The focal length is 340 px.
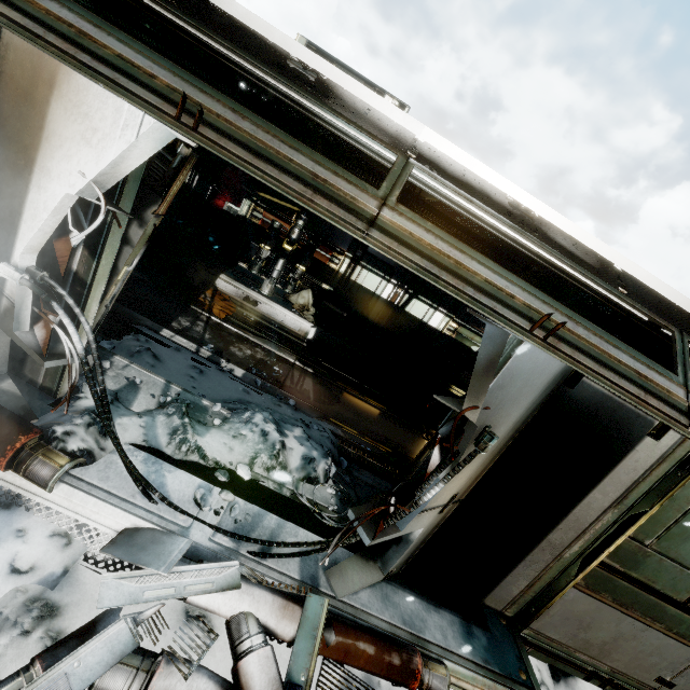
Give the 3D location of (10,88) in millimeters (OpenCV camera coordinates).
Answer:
(-2179, -1667, 2246)

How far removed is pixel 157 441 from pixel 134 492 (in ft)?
2.01

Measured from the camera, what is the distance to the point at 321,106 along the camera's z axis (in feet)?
11.0

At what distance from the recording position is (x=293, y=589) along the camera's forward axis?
293 cm

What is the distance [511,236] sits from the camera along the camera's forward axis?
410 cm

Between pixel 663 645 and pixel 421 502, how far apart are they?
370cm

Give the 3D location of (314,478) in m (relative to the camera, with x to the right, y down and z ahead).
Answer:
(-0.37, 1.59, 4.12)

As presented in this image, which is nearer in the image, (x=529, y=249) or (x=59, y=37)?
(x=59, y=37)

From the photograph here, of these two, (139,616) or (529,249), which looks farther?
(529,249)

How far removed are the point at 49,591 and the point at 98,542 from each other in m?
0.37

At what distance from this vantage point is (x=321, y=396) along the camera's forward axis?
7.23m

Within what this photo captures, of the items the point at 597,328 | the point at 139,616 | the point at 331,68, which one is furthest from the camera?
the point at 331,68

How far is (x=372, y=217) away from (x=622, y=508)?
3.73m

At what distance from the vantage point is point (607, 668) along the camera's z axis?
3891mm

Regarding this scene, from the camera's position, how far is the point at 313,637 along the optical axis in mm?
2662

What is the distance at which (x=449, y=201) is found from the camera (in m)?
4.20

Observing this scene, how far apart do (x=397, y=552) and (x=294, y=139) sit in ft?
13.1

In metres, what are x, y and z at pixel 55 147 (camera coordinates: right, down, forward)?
(-1.82, -1.24, 2.17)

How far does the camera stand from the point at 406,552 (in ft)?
11.0

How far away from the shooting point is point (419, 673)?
2844 mm

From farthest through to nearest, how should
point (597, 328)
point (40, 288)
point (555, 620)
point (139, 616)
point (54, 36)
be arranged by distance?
point (555, 620) > point (597, 328) > point (54, 36) > point (40, 288) > point (139, 616)

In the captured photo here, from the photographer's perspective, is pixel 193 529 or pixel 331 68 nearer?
pixel 193 529

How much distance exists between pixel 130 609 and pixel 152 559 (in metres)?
0.39
